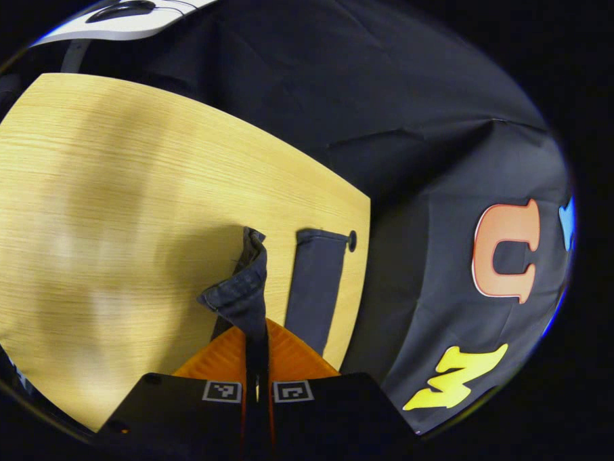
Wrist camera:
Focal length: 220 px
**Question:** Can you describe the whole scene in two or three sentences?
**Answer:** A wide-angle view looks down at a light wood-grain surface, where a gripper is holding up some dark cloth beside another dark strip of fabric. Black sheeting surrounds the surface, and colourful letter shapes are attached to it on the right. Part of a white object with a dark opening shows at the top left.

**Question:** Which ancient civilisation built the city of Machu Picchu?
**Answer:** The Inca

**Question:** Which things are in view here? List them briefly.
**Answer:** Gripper with orange fingers, square black-and-white markers, dark fabric, wooden surface, black sheeting, colourful letters, part of a white object

**Question:** Compute the depth of the point at (286, 118) in camera coordinates.
**Answer:** Depth: 24.4 inches.

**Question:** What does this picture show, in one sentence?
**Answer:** A gripper with orange fingers holds a piece of dark fabric above a light wooden surface, with more dark fabric lying nearby.

